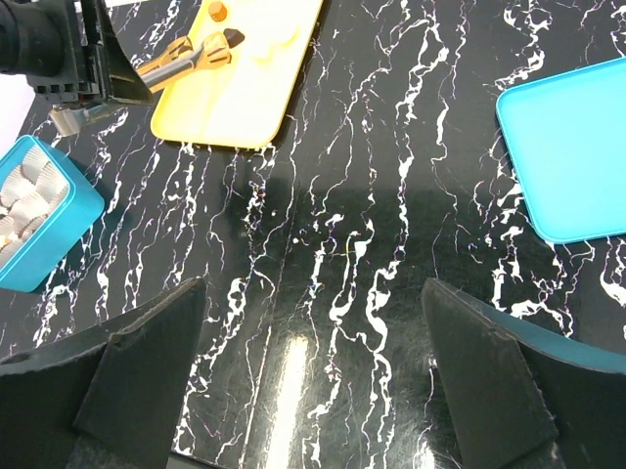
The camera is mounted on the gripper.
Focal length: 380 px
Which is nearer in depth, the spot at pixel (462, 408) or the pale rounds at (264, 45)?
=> spot at pixel (462, 408)
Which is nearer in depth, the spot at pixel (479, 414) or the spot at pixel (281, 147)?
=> spot at pixel (479, 414)
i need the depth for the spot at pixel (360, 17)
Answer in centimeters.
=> 54
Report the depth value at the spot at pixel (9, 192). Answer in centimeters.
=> 61
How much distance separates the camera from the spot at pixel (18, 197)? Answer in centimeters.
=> 60
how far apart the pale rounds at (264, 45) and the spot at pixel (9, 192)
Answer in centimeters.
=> 47
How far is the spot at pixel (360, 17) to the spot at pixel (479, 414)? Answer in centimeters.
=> 57
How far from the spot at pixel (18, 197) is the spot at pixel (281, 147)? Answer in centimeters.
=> 44
